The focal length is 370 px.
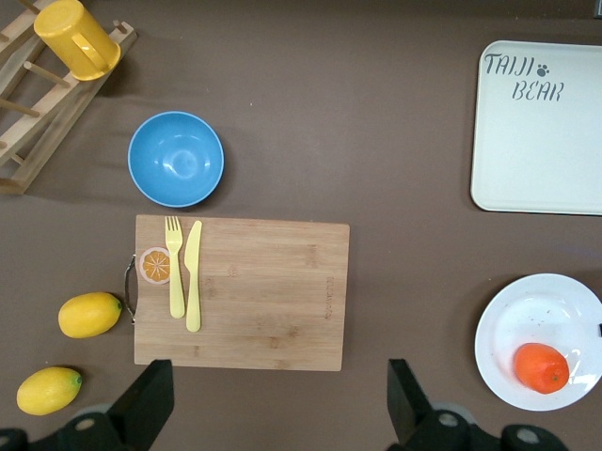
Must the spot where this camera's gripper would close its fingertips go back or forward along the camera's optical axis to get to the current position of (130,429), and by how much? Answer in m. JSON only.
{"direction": "back", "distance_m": 0.049}

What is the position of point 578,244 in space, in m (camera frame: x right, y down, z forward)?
(0.454, 0.025, 0.599)

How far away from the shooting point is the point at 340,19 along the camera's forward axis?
56.1 cm

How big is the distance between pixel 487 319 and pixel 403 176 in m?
0.267

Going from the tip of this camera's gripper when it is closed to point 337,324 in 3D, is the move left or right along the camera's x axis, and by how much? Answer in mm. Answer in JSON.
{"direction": "right", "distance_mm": 63}

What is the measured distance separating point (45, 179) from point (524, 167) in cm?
75.7

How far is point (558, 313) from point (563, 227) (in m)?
0.143

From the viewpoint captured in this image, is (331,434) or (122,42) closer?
(122,42)

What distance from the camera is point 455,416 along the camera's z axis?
0.104 metres

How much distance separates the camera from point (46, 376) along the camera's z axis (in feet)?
1.722

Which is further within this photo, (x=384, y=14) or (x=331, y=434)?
(x=331, y=434)

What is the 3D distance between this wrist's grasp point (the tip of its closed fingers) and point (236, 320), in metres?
0.427

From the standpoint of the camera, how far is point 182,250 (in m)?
0.559

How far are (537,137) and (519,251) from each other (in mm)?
186

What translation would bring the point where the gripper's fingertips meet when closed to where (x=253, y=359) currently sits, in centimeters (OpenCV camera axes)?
(-7.0, 14.4, 41.3)

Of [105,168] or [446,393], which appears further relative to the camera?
[446,393]

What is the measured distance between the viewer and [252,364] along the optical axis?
578 millimetres

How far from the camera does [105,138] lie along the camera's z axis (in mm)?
558

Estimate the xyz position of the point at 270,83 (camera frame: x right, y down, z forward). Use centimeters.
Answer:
(-5.2, -22.7, 56.3)

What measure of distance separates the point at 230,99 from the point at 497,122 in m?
0.424

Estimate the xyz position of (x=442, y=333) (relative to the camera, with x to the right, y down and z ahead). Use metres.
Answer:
(0.228, 0.171, 0.599)

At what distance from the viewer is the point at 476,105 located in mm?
577

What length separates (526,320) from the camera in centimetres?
60.0

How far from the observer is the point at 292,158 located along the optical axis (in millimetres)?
571

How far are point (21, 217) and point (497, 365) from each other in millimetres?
791
